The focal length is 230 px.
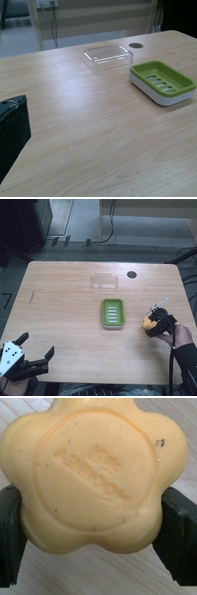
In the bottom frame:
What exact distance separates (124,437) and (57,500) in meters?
0.03

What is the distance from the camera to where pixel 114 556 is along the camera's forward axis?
0.15m

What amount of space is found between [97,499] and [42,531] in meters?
0.02

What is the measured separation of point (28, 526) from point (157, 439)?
49mm

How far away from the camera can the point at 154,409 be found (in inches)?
5.67

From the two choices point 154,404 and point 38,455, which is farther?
point 154,404

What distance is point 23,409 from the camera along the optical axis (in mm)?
132

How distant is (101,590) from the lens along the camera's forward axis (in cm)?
14.6

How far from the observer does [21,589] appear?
13.8 centimetres

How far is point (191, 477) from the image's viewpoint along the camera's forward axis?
0.496 feet

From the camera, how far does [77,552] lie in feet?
0.47

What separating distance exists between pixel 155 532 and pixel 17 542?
46mm

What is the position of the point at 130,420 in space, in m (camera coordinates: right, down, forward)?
(0.009, -0.022, 0.069)

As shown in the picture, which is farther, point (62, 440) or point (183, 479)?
point (183, 479)

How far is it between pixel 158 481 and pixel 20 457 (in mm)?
43

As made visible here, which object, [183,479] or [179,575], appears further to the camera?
[183,479]

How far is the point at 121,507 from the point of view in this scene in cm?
7.1

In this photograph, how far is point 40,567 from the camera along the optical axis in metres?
0.14

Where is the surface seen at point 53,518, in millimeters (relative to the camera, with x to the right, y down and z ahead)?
(-14, 7, 71)

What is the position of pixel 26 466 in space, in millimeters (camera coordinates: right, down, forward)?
(-22, -9, 68)
